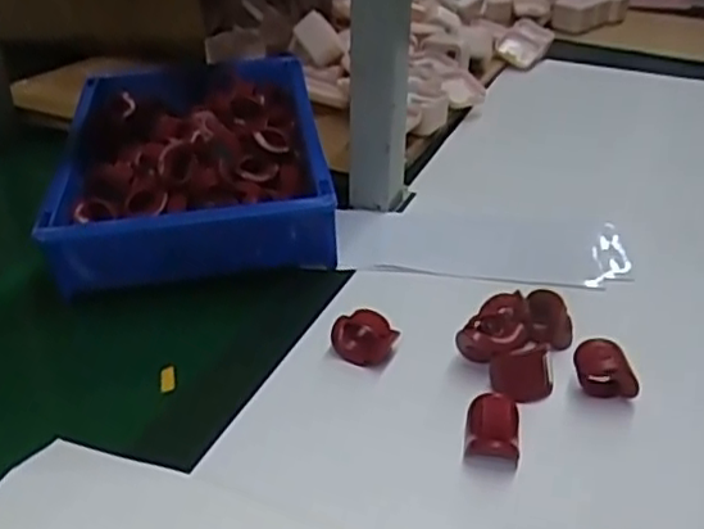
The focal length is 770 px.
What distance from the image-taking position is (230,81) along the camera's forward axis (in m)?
0.751

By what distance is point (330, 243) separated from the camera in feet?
1.898

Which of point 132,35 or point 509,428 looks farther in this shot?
point 132,35

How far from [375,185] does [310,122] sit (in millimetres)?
85

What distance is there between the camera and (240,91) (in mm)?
747

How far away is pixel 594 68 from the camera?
107.6cm

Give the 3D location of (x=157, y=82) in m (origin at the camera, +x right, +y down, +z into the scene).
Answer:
(-0.196, -0.183, 0.789)

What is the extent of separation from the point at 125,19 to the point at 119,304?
55.8 centimetres

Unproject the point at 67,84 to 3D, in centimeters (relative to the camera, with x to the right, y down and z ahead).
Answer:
(-35.6, -22.5, 98.2)

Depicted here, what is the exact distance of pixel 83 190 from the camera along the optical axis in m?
0.619

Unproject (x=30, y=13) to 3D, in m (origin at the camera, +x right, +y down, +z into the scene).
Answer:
(-0.433, -0.337, 1.062)

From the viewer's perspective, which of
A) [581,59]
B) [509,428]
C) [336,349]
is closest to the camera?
[509,428]

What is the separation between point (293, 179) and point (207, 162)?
73 mm

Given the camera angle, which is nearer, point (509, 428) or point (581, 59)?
point (509, 428)

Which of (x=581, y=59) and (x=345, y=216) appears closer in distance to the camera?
(x=345, y=216)

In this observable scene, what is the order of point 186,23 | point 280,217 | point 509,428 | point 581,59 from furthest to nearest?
point 581,59 → point 186,23 → point 280,217 → point 509,428

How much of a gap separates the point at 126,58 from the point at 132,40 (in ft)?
0.105

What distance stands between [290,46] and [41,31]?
38.3 cm

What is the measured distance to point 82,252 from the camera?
55.4cm

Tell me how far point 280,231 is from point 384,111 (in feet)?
0.484

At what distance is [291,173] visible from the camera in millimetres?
654

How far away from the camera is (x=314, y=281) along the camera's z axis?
0.600m

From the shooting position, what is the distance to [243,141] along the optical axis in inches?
26.02
